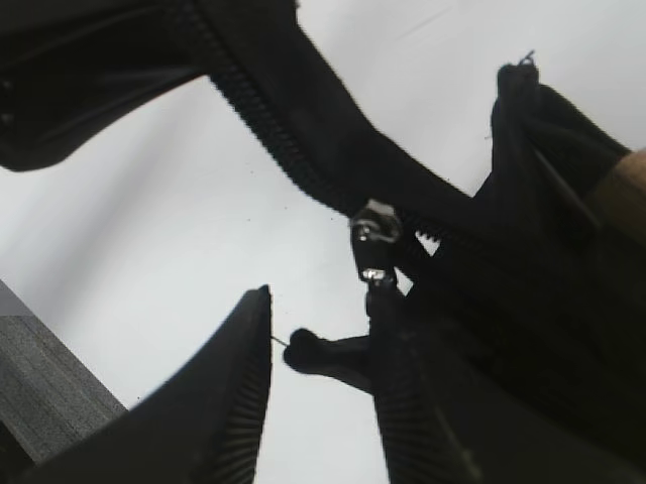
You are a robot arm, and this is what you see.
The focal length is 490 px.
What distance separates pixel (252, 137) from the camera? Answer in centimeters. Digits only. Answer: 36.6
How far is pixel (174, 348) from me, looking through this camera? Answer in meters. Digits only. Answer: 0.363
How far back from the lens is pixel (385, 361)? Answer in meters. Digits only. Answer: 0.099
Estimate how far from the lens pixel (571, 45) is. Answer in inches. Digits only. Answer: 11.6
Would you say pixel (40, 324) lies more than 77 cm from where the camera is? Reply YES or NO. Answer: NO.
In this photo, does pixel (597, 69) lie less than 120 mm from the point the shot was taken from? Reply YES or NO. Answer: NO.
